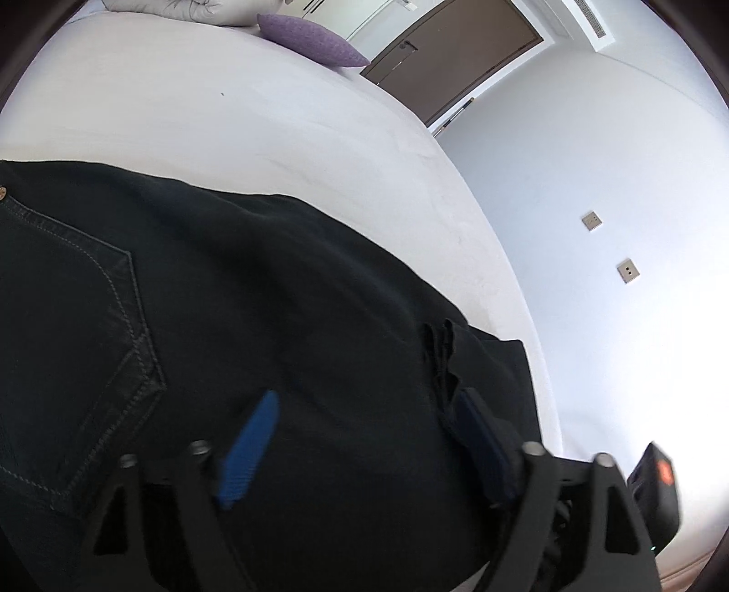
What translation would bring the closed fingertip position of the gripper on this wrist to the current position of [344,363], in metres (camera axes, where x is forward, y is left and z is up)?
(0.015, 0.010, 0.009)

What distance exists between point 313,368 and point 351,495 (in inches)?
2.53

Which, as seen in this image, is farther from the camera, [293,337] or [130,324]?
[293,337]

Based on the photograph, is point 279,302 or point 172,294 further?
point 279,302

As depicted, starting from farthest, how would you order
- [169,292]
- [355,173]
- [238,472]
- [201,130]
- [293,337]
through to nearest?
[355,173] > [201,130] > [293,337] > [169,292] > [238,472]

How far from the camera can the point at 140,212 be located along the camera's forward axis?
10.9 centimetres

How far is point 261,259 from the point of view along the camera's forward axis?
0.464 ft

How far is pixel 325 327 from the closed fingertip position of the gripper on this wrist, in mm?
39

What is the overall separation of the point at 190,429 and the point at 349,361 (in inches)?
3.42

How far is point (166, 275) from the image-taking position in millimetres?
108

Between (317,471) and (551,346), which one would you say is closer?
(317,471)

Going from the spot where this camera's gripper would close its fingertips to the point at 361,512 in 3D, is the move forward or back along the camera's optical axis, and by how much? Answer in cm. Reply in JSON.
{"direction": "back", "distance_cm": 2.6}

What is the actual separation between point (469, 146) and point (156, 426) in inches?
106.61

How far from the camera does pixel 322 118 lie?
0.354 m

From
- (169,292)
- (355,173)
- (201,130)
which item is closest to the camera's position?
(169,292)

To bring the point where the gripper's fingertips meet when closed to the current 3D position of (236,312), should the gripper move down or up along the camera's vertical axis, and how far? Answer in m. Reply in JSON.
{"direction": "up", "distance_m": 0.035}

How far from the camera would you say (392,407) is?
14.8 cm

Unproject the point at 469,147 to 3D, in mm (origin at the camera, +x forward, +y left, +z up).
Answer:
(2079, -935, 1474)

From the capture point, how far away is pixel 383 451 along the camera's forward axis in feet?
0.427

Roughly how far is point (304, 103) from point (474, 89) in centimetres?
297.9

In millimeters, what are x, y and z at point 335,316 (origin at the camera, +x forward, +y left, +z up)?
(156, 16, -2)

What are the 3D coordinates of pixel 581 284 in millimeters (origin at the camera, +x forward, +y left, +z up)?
(1098, -1075, 143)

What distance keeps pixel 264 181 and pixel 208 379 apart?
0.171 metres

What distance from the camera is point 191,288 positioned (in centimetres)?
11.4

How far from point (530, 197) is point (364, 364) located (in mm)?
1868

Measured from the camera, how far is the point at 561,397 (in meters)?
1.030

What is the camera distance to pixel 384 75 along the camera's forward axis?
209.6 centimetres
